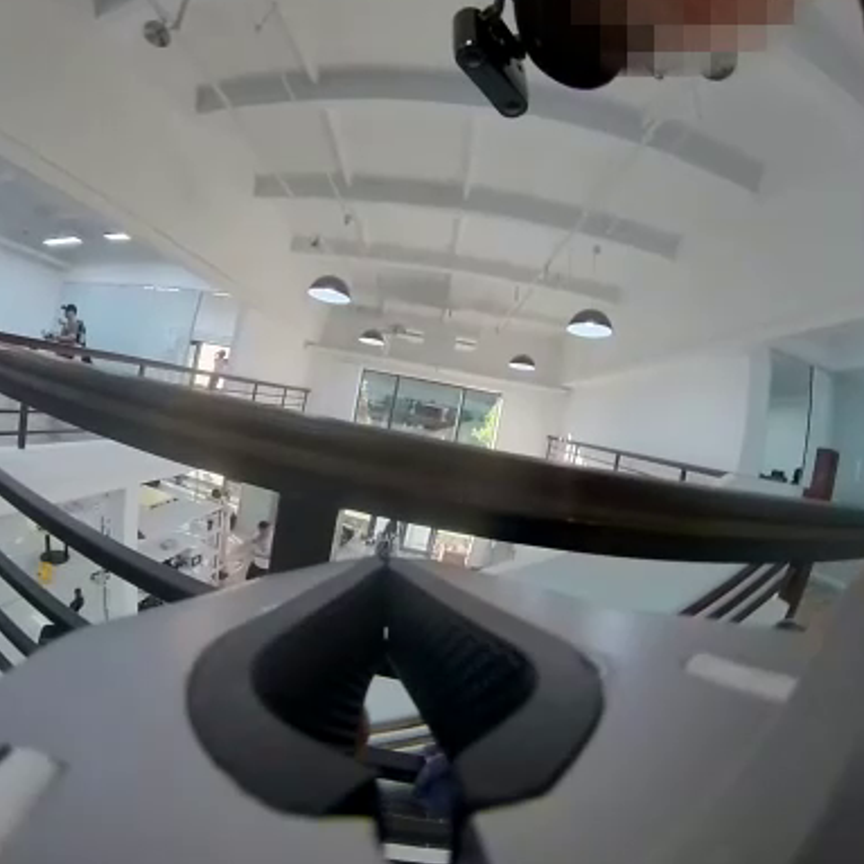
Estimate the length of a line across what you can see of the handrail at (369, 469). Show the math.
True size ~ 6.5 cm
Opposite edges: (362, 509), (378, 429)
Apparent size = sqrt((378 - 362)**2 + (509 - 429)**2) = 82 px
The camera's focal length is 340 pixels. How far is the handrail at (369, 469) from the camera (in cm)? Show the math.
Distance = focal length * true size / apparent size = 340 * 6.5 / 82 = 27.0 cm
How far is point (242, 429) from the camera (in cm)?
27.9
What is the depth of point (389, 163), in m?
3.232
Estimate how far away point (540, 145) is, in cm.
247.6
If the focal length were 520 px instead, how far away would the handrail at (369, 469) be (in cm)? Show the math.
Distance = focal length * true size / apparent size = 520 * 6.5 / 82 = 41.2 cm
